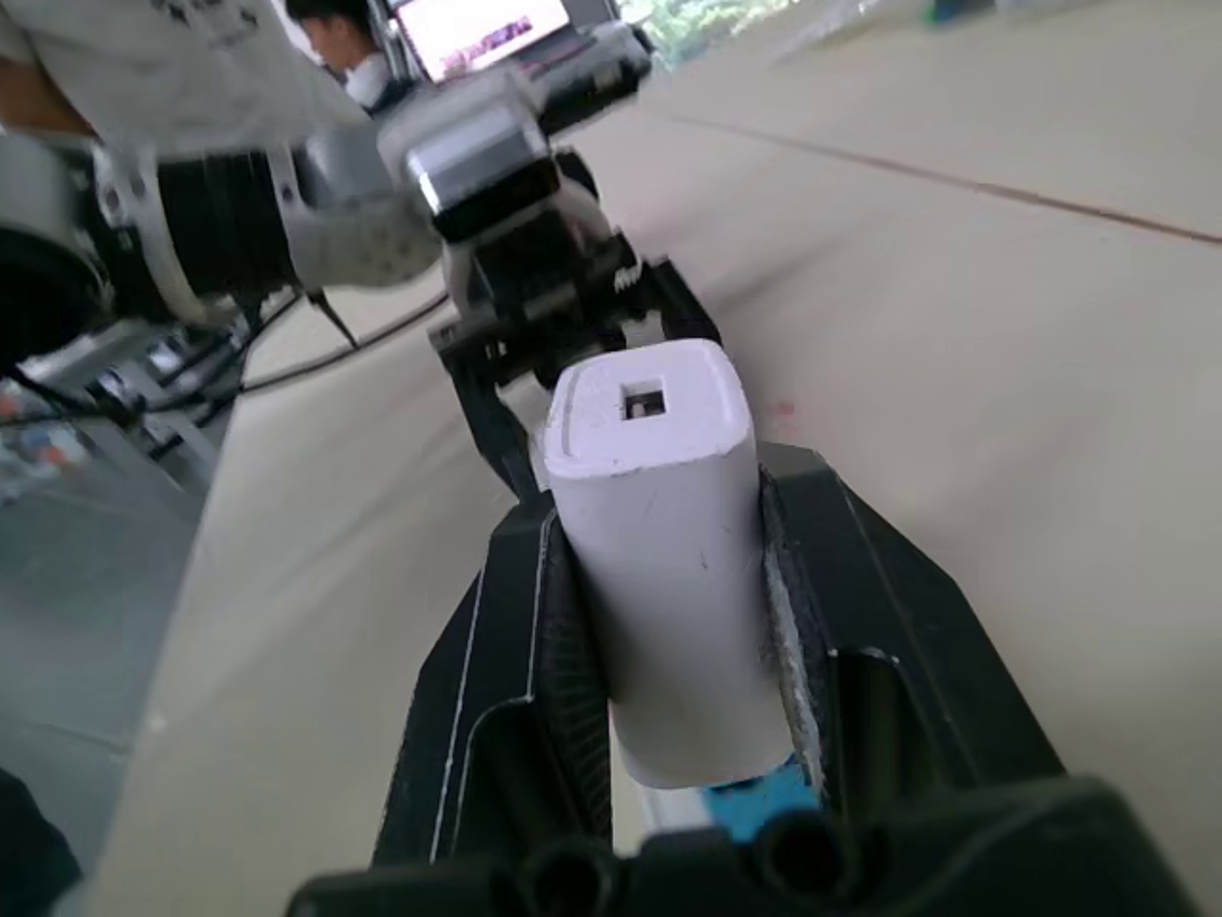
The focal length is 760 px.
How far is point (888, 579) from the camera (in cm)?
6.6
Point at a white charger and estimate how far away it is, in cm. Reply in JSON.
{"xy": [665, 574], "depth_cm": 7.8}
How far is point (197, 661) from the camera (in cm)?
29.5
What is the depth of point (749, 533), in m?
0.079
